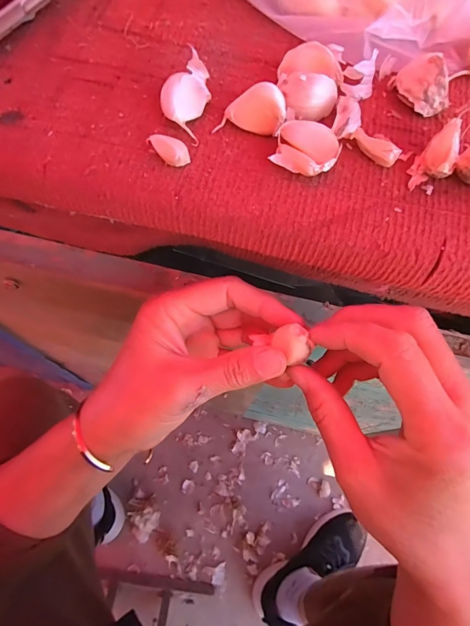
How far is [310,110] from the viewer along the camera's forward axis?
0.620 ft

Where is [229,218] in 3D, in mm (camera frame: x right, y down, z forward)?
(-3, -48, 180)

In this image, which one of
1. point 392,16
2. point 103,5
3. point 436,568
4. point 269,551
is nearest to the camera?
point 436,568

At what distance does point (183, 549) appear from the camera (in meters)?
0.736

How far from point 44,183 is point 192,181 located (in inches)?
3.15

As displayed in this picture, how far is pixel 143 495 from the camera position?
772 millimetres

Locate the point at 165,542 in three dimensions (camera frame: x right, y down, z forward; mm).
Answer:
(-144, 476, 735)

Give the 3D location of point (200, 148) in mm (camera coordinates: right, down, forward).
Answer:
(-18, -88, 188)

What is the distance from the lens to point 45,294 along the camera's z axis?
31.6 centimetres

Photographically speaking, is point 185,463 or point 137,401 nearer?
point 137,401

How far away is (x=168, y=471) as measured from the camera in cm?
79.9

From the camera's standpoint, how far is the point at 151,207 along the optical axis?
18.4 cm

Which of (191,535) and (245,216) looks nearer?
(245,216)

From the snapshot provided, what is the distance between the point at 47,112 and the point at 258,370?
181mm

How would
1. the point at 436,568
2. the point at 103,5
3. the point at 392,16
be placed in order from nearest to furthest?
the point at 436,568
the point at 392,16
the point at 103,5

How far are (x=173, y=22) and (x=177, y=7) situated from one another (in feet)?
0.049

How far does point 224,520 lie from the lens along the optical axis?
0.763 m

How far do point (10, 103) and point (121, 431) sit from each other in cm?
19.3

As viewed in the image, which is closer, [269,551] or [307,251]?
[307,251]

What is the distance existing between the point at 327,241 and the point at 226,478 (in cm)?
73.9

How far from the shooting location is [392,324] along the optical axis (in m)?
0.174

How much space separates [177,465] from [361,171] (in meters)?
0.774

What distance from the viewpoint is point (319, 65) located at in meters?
0.195
